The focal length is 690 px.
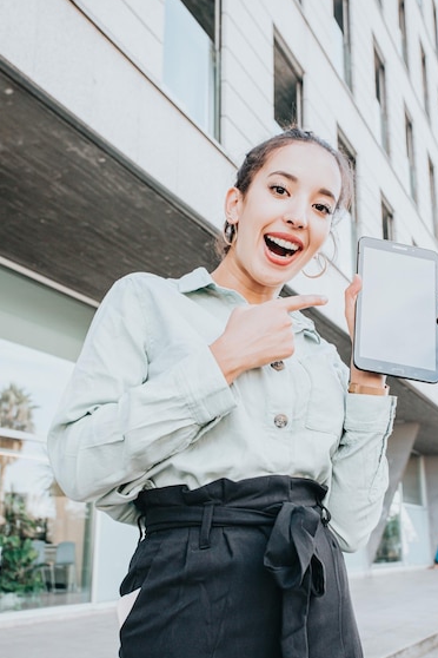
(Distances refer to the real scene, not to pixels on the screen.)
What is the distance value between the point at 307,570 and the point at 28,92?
3990 mm

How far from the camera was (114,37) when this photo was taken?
5.25 m

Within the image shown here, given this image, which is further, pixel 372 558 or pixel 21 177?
pixel 372 558

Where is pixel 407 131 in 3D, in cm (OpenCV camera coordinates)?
(441, -460, 1607)

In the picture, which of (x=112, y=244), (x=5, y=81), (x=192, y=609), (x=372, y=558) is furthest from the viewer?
(x=372, y=558)

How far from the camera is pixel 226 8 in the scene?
24.5ft

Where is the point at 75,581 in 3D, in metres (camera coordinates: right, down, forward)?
(-1.56, 2.75, 7.56)

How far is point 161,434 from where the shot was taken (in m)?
1.06

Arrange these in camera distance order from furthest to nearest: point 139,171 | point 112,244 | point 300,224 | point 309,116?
point 309,116 > point 112,244 > point 139,171 > point 300,224

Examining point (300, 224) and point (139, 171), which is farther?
point (139, 171)

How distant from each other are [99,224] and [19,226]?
0.71 m

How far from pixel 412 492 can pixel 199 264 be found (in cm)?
1481

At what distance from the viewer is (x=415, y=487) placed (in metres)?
20.1

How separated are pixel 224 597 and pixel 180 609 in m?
0.07

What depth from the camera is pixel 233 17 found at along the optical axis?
25.0 ft

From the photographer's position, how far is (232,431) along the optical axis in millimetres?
1189

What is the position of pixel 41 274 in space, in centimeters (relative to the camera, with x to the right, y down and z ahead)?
(-186, -57, 726)

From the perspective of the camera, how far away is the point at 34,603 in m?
6.99

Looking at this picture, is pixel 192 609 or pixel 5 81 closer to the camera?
pixel 192 609

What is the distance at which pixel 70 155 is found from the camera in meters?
5.06

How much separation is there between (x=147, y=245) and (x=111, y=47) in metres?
1.96

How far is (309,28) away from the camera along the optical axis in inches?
396

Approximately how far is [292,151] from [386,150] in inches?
515
